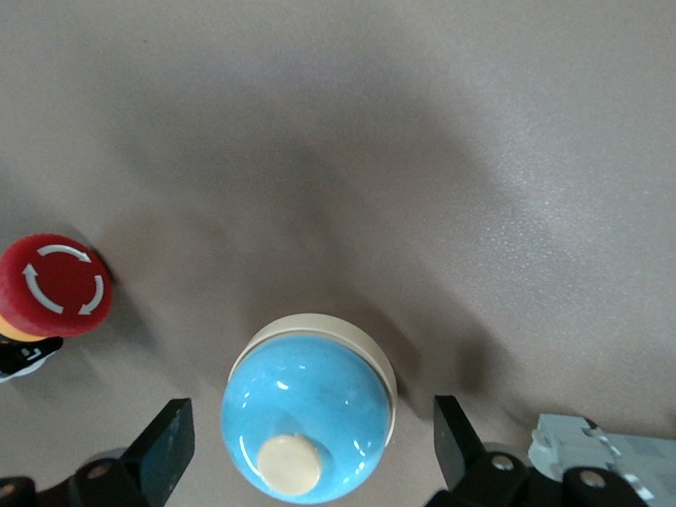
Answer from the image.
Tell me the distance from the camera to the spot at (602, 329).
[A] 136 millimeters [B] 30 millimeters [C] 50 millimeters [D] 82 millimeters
A
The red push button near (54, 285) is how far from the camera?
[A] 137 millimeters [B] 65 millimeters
A
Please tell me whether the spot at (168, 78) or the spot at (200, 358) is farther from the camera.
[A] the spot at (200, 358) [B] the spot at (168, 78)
A
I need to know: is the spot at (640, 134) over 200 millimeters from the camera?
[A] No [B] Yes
A
